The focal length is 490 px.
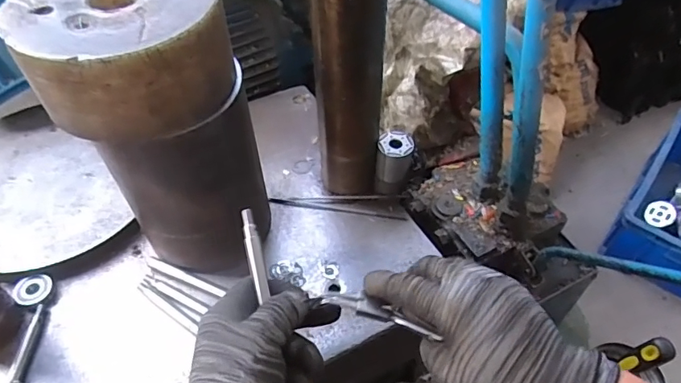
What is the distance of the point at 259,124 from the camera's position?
657 millimetres

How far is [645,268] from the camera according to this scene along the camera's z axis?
1.441 feet

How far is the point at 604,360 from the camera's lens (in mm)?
316

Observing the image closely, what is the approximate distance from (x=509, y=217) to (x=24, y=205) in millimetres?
563

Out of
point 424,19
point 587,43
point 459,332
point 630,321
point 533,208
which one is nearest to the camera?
point 459,332

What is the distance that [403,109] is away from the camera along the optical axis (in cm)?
71.6

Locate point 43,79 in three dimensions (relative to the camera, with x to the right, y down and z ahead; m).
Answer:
(-0.194, -0.072, 0.333)

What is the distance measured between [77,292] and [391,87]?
48.9cm

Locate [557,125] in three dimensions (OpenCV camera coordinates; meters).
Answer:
(0.466, -0.139, 1.067)

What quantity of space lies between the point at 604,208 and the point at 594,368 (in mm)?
928

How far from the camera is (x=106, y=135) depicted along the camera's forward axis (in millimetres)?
362

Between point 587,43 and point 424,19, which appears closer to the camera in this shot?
point 424,19

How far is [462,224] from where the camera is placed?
64.4 centimetres

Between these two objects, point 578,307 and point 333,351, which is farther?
point 578,307

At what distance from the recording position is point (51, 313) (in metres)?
0.476

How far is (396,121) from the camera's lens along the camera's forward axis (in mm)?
720

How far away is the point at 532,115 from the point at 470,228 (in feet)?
0.567

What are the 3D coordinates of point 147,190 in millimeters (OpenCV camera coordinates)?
(-162, 0, 419)

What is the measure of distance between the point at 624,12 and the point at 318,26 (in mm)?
1070

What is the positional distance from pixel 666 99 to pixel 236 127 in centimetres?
136.3

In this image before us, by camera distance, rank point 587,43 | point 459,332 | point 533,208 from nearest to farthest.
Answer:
point 459,332 < point 533,208 < point 587,43

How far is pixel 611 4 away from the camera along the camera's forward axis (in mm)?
1172
